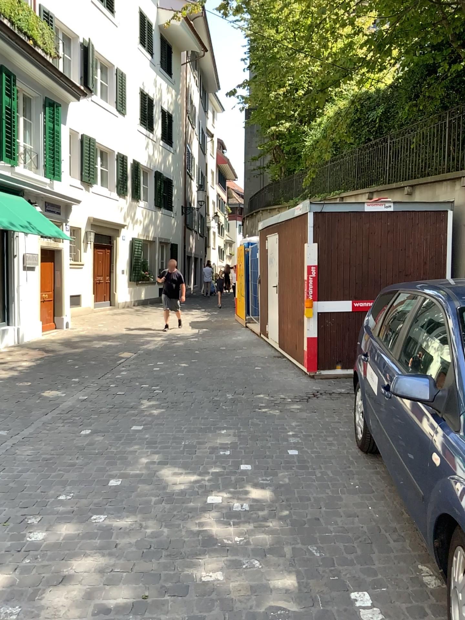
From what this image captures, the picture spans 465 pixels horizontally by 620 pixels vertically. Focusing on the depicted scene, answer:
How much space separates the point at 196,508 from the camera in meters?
3.40

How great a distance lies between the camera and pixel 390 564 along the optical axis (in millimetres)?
2713

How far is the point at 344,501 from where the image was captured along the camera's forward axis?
3479 millimetres

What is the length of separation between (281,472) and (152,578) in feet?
5.18

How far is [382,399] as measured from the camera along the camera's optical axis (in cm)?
314

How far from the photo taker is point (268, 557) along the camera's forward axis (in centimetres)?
281

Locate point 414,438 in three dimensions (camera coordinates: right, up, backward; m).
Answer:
(0.87, -0.62, -2.48)

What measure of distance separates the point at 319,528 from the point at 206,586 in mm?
874

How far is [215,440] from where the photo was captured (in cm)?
466

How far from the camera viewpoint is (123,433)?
16.0 feet

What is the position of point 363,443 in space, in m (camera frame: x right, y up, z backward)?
(1.09, -1.13, -4.35)

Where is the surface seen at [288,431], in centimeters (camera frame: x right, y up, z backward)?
(52, -116, -489)

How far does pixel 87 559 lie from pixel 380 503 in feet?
6.14

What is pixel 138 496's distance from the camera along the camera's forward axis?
3590 mm

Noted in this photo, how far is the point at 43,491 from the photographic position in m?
3.69
